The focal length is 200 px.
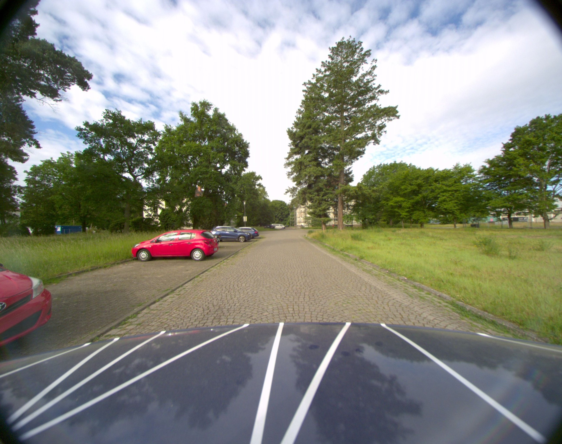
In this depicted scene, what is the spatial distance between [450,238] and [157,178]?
1589 inches

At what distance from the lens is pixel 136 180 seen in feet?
93.9

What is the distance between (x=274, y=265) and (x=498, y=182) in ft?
99.0

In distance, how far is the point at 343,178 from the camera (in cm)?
3041

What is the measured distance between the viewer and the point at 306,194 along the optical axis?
3226cm

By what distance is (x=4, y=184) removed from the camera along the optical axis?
109 ft

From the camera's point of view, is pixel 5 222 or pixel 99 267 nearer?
pixel 99 267

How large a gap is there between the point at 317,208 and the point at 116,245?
2594 cm

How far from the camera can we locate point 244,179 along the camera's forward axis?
40199 mm

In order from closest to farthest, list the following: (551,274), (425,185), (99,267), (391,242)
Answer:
1. (551,274)
2. (99,267)
3. (391,242)
4. (425,185)

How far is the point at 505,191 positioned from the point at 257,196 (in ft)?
216

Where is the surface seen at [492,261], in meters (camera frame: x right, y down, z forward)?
(8.10, 1.45, 7.60)

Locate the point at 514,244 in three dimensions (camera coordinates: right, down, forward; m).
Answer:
(13.41, 1.14, 11.37)

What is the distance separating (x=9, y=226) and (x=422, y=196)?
6852 cm

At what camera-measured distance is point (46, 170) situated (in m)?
37.1

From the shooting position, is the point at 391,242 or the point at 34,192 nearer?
the point at 391,242

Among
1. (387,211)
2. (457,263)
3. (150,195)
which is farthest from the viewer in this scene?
(387,211)

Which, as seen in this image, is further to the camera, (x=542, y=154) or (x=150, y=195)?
(x=150, y=195)

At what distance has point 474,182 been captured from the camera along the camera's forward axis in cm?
2926

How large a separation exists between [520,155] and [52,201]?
67631 millimetres

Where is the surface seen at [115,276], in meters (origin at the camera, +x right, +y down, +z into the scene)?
(-6.02, 1.89, 7.11)

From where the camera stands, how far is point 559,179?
61.6ft

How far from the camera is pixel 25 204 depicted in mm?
34949
